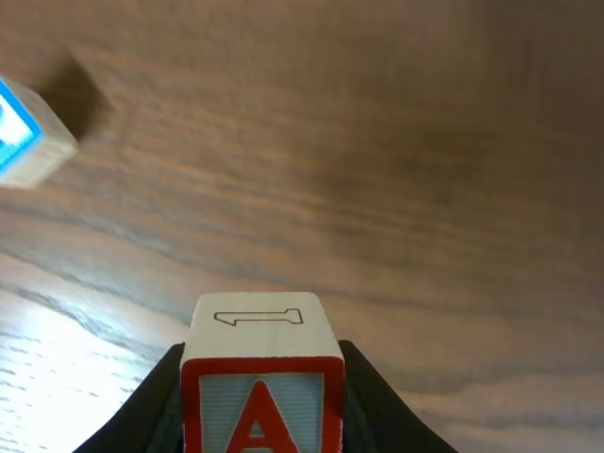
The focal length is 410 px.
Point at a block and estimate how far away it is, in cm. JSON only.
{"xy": [262, 364], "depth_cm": 7.3}
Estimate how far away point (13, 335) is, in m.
0.179
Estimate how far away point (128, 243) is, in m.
0.176
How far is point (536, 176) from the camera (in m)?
0.173
